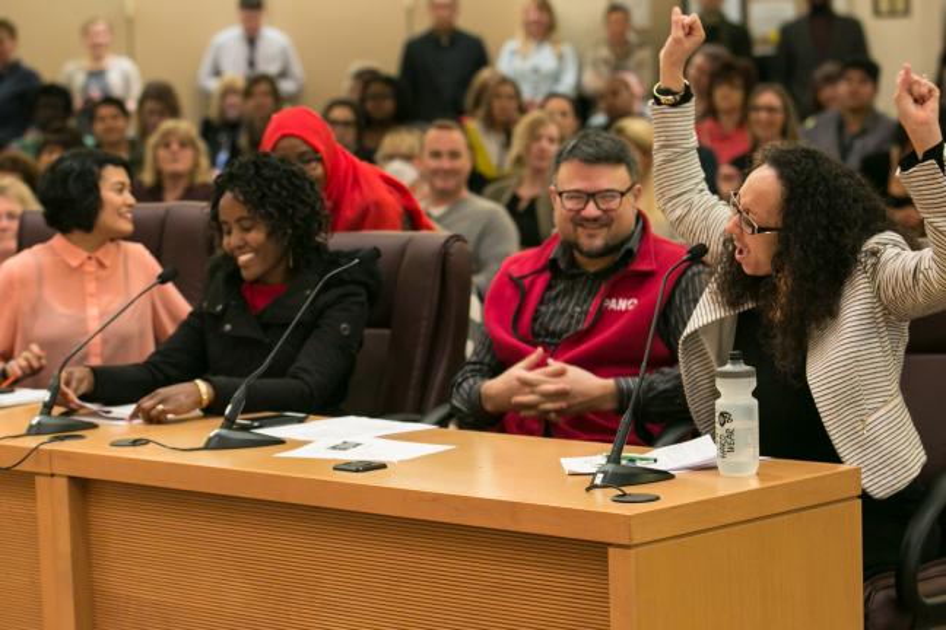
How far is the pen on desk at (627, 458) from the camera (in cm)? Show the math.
Edge pixels: (604, 458), (657, 460)
Real span parallel to the image plane ≈ 8.8 cm
Span in the image = √((657 - 604)² + (460 - 458)²) = 53 px
Focal length ≈ 2560 px
Distance = focal length × real span / span in the image = 2560 × 8.8 / 53 = 425.1 cm
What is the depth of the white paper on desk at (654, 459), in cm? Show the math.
Edge pixels: (567, 473), (717, 450)
Real span parallel to the image plane ≈ 25.0 cm
Span in the image = √((717 - 567)² + (473 - 450)²) = 152 px
Distance = focal length × real span / span in the image = 2560 × 25.0 / 152 = 421.1 cm
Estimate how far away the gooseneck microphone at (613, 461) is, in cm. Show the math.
Edge pixels: (704, 244), (616, 488)
Real span parallel to the image plane ≈ 40.1 cm
Span in the image = √((704 - 616)² + (488 - 244)²) = 259 px
Distance = focal length × real span / span in the image = 2560 × 40.1 / 259 = 396.4 cm
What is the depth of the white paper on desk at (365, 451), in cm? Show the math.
Edge pixels: (277, 456), (453, 447)
Real span parallel to the image plane ≈ 32.2 cm
Span in the image = √((453 - 277)² + (456 - 447)²) = 176 px
Distance = focal length × real span / span in the image = 2560 × 32.2 / 176 = 468.4 cm
